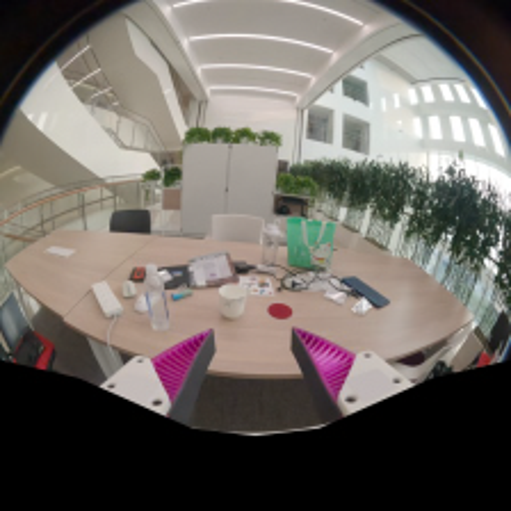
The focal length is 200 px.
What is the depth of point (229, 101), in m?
5.955
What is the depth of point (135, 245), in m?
1.149
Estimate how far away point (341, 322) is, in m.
0.656
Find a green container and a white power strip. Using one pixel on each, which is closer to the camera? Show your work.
Green container: pixel (309, 242), depth ~ 103.3 cm
White power strip: pixel (106, 297), depth ~ 56.9 cm
Comparison: 56.9 < 103.3
Closer to the camera: white power strip
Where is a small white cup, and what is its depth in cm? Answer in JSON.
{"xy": [233, 297], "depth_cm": 65.8}
